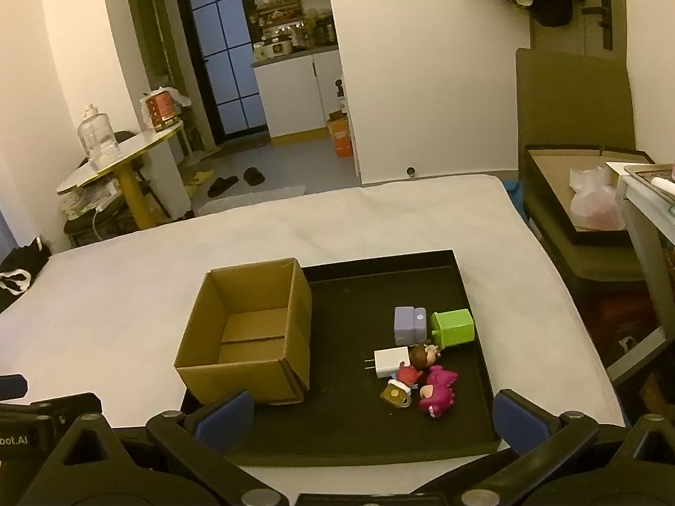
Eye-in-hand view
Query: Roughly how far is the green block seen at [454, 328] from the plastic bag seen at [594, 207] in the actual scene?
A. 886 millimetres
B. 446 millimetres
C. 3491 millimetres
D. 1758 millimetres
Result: B.
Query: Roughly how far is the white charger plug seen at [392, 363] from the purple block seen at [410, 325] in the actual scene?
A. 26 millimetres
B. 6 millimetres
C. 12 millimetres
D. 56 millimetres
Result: D.
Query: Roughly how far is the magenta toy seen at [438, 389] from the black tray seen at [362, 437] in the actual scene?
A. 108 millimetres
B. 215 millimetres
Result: A.
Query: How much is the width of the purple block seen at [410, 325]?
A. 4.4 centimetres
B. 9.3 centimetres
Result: A.
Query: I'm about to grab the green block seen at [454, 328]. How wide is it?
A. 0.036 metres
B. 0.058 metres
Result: B.
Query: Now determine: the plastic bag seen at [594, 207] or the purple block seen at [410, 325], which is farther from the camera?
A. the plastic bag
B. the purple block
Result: A.
